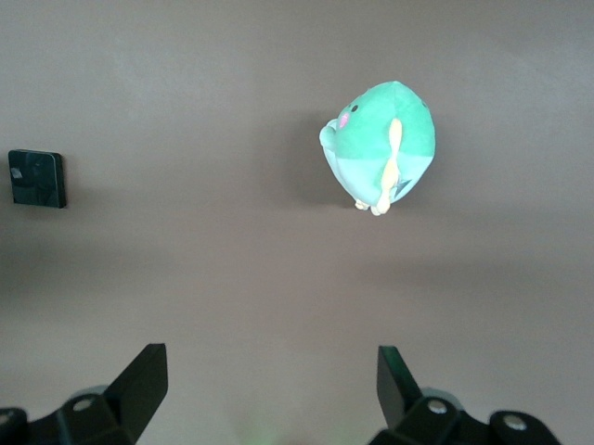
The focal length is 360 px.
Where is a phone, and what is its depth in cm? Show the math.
Pixel: (36, 179)
Endpoints: (10, 179), (64, 179)
Size in the image = 64 - 10 = 54 px
True size ≈ 8.0 cm
Depth = focal length · true size / size in the image = 360 · 8.0 / 54 = 53.3 cm
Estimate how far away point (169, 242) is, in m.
0.57
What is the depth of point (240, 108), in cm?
51.2
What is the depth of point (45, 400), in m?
0.67
